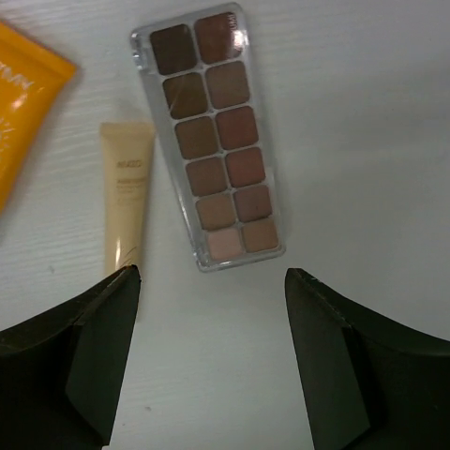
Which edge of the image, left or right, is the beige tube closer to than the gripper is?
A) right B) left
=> B
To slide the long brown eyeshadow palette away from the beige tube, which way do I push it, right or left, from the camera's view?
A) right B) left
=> A
